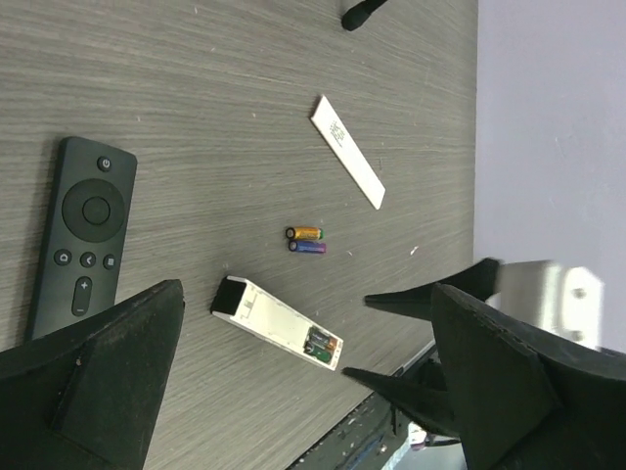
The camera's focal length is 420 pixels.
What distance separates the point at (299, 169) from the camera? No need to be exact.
Around 14 in.

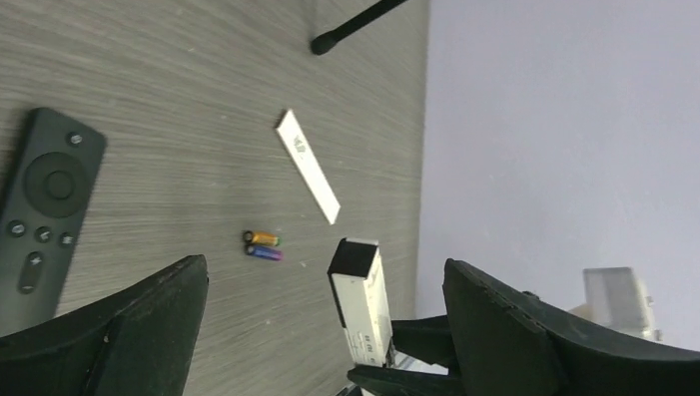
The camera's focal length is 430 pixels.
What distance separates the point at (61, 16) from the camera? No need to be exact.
Around 9 in.

